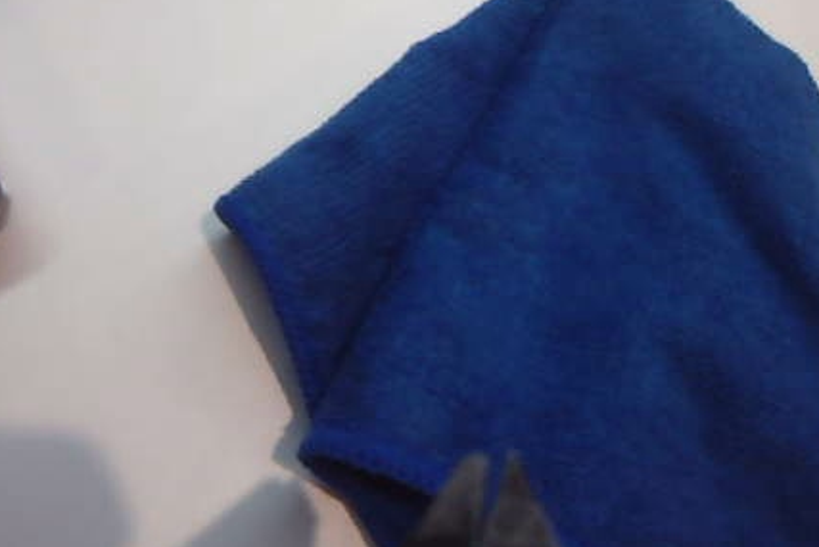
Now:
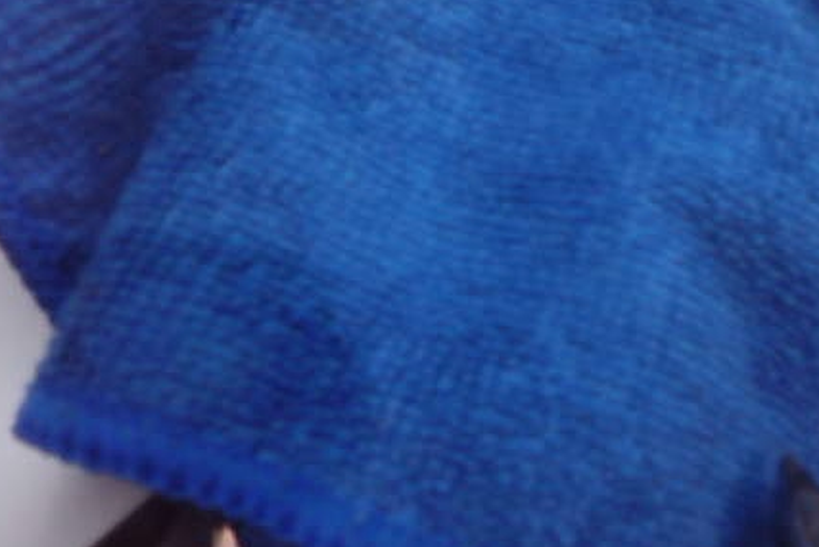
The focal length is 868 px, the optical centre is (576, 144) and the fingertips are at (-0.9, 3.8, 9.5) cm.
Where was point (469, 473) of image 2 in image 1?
[550, 485]
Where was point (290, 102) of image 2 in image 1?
[453, 278]
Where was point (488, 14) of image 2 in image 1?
[552, 229]
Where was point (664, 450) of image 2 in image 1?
[653, 477]
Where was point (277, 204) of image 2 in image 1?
[450, 336]
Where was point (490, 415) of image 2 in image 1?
[559, 455]
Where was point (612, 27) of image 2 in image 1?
[623, 237]
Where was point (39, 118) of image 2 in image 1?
[318, 280]
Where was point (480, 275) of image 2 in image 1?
[550, 379]
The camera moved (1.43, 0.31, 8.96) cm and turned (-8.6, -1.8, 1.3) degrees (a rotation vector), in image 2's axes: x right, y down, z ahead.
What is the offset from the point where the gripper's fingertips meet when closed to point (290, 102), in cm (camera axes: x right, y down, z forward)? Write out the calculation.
Same point in image 1: (453, 278)
Lens distortion: small
Corrected for the turn = (453, 278) rotated by (8.6, 1.8, -1.3) degrees = (484, 149)
Shift in x = 484 - 290 = 194 px
Pixels from centre = 484 - 576 = -92 px
Depth = (focal length * move right - pixels from centre * move ahead) / shift = (868 * 1.43 - (-92) * 8.96) / 194 = (1241.24 - (-824.32)) / 194 = 2065.56 / 194 = 10.6 cm
Right of the camera = (x - centre x) * depth / focal length = (290 - 576) * 10.6 / 868 = -3.5 cm
Down from the camera = (y - centre y) * depth / focal length = (102 - 144) * 10.6 / 868 = -0.5 cm
From the fingertips = (right, down, depth) - fingertips = (-3.5, -0.5, 10.6) - (-0.9, 3.8, 9.5) = (-2.6, -4.3, 1.1) cm
Between the fingers? no
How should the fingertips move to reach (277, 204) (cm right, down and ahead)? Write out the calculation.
Same point in image 1: (450, 336)
Lens distortion: small
Corrected for the turn = (450, 336) rotated by (8.6, 1.8, -1.3) degrees = (483, 205)
Shift in x = 483 - 277 = 206 px
Pixels from centre = 483 - 576 = -93 px
Depth = (focal length * move right - pixels from centre * move ahead) / shift = (868 * 1.43 - (-93) * 8.96) / 206 = (1241.24 - (-833.28)) / 206 = 2074.52 / 206 = 10.1 cm
Right of the camera = (x - centre x) * depth / focal length = (277 - 576) * 10.1 / 868 = -3.5 cm
Down from the camera = (y - centre y) * depth / focal length = (204 - 144) * 10.1 / 868 = 0.7 cm
From the fingertips = (right, down, depth) - fingertips = (-3.5, 0.7, 10.1) - (-0.9, 3.8, 9.5) = (-2.6, -3.1, 0.6) cm
Between the fingers? no
